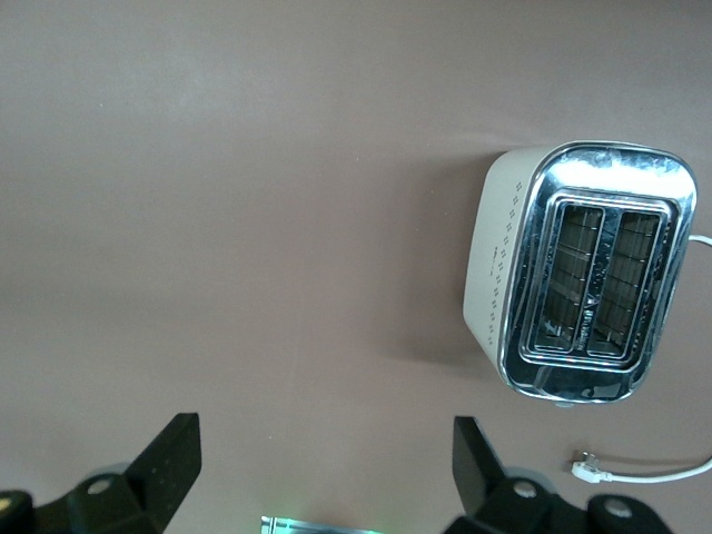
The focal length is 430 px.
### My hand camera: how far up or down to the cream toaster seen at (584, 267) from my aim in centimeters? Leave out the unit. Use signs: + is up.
+3.2

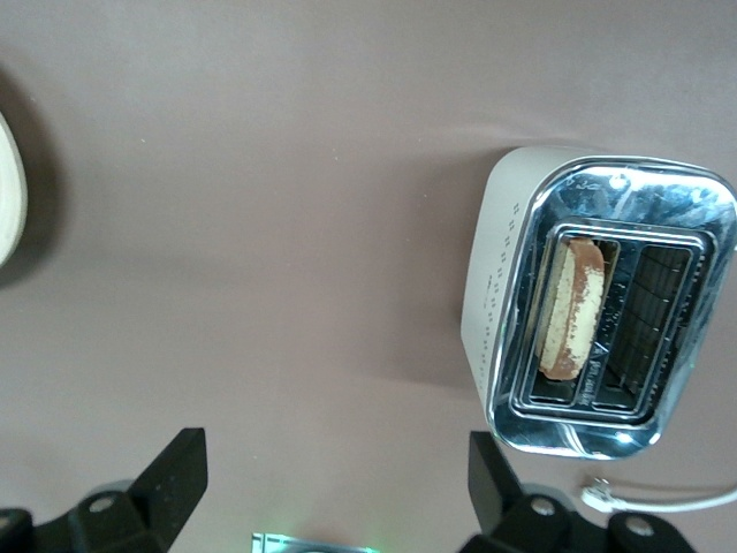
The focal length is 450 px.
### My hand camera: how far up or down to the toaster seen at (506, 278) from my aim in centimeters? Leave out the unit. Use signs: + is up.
+3.9

